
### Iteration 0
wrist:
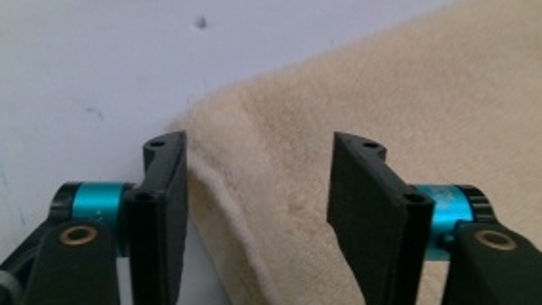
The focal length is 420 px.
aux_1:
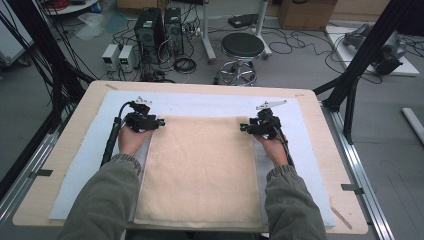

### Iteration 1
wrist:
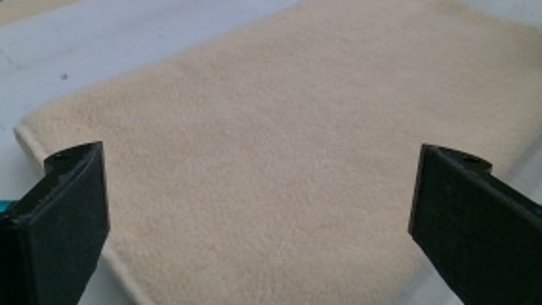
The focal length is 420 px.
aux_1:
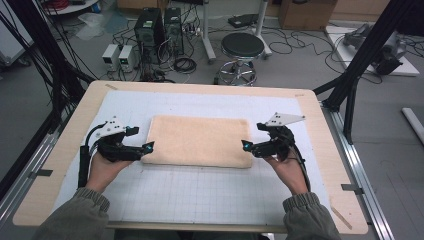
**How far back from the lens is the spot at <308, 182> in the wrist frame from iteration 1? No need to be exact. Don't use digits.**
twenty-one centimetres

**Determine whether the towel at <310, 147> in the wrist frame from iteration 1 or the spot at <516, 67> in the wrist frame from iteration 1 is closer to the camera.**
the towel at <310, 147> in the wrist frame from iteration 1

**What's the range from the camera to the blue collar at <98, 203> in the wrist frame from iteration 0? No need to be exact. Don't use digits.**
eight centimetres

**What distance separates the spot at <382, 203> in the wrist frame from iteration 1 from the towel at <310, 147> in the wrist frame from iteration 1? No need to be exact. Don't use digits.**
five centimetres

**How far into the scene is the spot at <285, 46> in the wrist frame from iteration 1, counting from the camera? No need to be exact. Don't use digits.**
twenty-nine centimetres

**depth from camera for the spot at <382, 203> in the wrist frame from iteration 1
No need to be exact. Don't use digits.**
twenty-one centimetres

